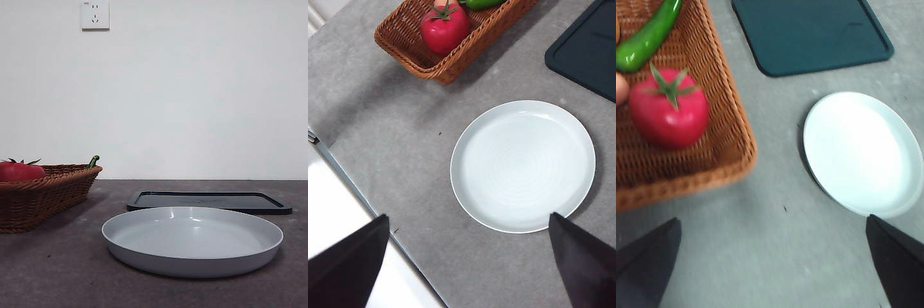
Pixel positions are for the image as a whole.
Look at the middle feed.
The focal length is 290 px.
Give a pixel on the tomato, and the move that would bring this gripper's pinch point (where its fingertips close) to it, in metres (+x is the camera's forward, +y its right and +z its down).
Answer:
(445, 29), offset (0.345, -0.030, -0.229)

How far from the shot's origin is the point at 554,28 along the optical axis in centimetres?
46.6

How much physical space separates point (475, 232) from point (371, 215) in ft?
0.558

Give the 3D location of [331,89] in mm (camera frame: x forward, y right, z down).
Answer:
(600, -266, -132)

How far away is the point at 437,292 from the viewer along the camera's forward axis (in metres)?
0.363

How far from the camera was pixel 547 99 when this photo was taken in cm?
41.6

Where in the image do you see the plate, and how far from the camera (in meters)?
(523, 165), 0.382 meters

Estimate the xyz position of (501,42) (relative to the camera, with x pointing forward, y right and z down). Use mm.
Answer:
(493, 67, -190)

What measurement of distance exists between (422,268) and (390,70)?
1.223 feet

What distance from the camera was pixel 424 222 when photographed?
40.2 centimetres

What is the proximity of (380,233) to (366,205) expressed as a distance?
373 millimetres

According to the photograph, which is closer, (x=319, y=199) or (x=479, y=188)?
(x=479, y=188)

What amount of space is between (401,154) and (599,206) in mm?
294

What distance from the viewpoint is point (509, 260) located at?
0.342 metres

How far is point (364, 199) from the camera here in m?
0.470

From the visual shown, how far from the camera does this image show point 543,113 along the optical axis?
0.400 meters

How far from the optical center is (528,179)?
371 millimetres

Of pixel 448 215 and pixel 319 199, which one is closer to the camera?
pixel 448 215

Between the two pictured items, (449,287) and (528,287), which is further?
(449,287)
